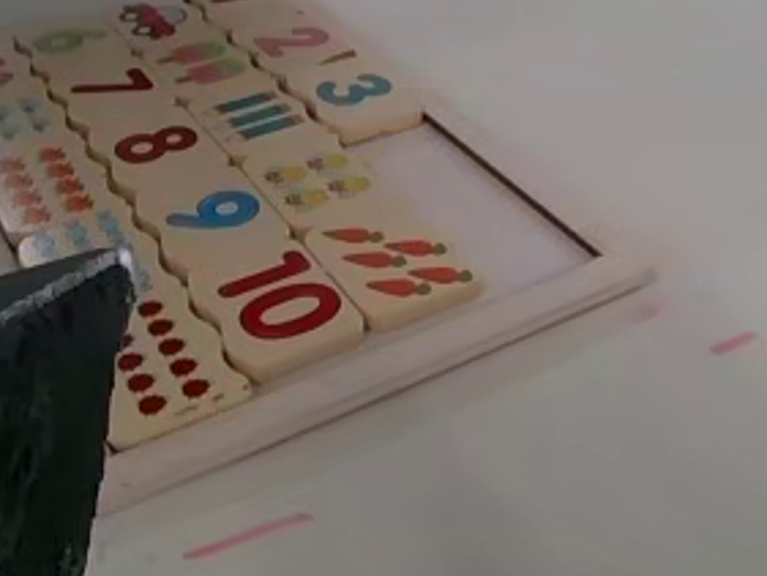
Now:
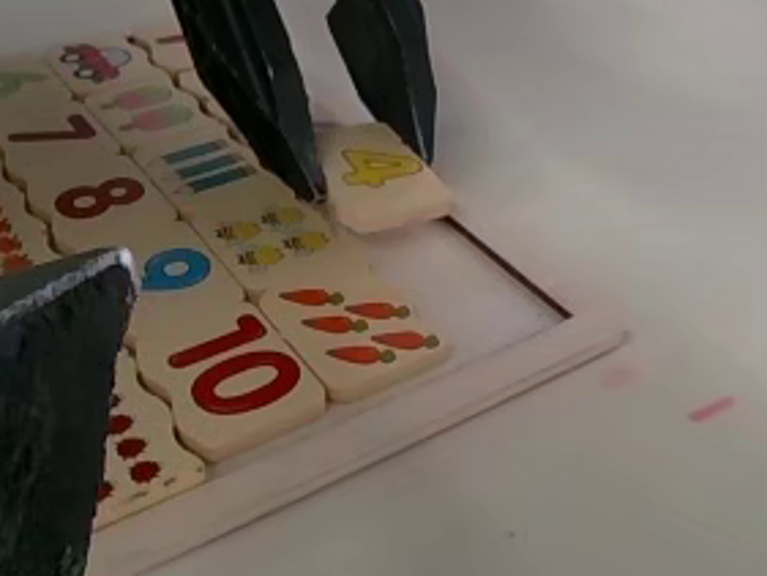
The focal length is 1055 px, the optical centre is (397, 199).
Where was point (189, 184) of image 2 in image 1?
[240, 132]
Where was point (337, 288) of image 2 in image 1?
[377, 226]
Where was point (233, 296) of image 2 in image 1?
[280, 233]
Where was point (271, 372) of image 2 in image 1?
[314, 302]
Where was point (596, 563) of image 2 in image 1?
[614, 478]
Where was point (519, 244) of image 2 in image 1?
[553, 189]
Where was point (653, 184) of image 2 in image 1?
[686, 134]
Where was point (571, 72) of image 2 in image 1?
[611, 29]
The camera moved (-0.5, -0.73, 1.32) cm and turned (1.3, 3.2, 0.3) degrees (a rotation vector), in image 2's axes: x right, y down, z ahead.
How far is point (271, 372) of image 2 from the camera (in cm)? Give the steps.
Match in image 1: (314, 302)
Lens distortion: small
Corrected for the turn = (314, 302) rotated by (-1.3, -3.2, -0.3) degrees = (255, 328)
Parallax in y = 328 - 372 = -44 px
Pixels from centre = 328 - 199 = 129 px
Depth = (focal length * move down - pixels from centre * move ahead) / parallax = (1055 * (-0.73) - 129 * 1.32) / (-44) = (-770.15 - 170.28) / (-44) = -940.43 / (-44) = 21.4 cm
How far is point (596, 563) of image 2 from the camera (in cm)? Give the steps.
Match in image 1: (614, 478)
Lens distortion: small
Corrected for the turn = (614, 478) rotated by (-1.3, -3.2, -0.3) degrees = (556, 500)
Parallax in y = 500 - 563 = -63 px
Pixels from centre = 500 - 199 = 301 px
Depth = (focal length * move down - pixels from centre * move ahead) / parallax = (1055 * (-0.73) - 301 * 1.32) / (-63) = (-770.15 - 397.32) / (-63) = -1167.47 / (-63) = 18.5 cm
